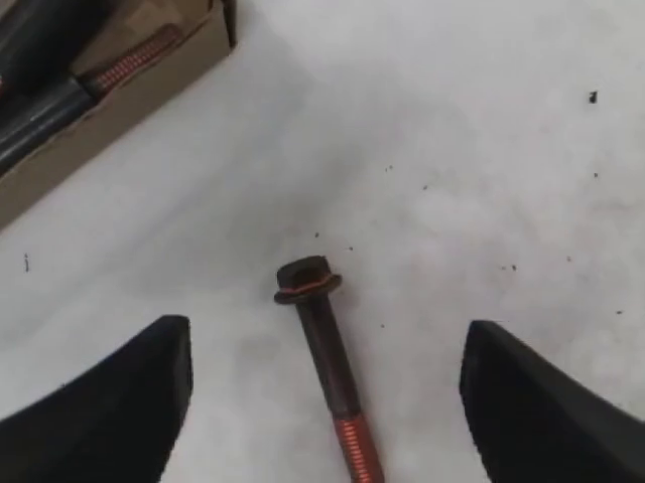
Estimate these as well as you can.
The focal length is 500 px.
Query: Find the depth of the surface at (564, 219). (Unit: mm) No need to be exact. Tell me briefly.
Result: Approximately 163 millimeters.
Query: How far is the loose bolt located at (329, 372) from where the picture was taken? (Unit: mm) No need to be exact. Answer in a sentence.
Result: The camera is 147 millimeters from the loose bolt located at (329, 372).
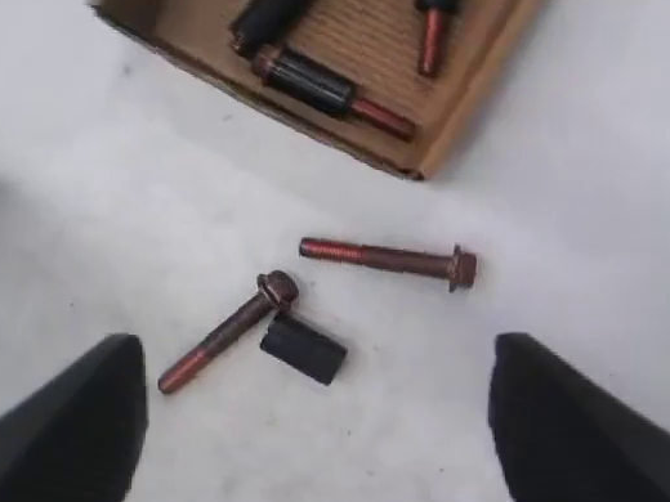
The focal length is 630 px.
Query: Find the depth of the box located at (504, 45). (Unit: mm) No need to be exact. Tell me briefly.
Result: Approximately 238 millimeters.
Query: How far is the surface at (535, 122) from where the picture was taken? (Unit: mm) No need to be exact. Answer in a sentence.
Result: The camera is 274 millimeters from the surface at (535, 122).
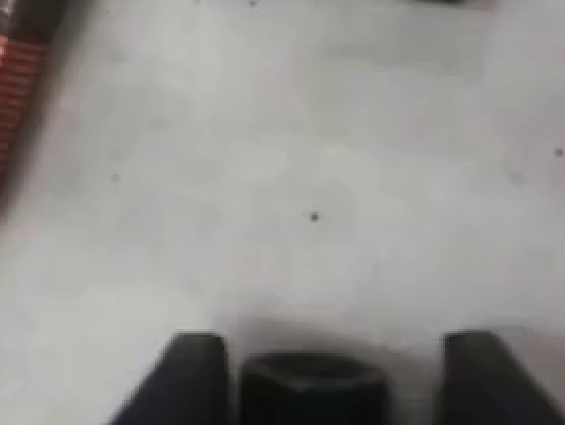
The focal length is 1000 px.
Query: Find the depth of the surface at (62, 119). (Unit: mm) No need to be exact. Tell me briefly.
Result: Approximately 137 millimeters.
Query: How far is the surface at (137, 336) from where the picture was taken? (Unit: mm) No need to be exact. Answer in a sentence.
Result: The camera is 136 millimeters from the surface at (137, 336).
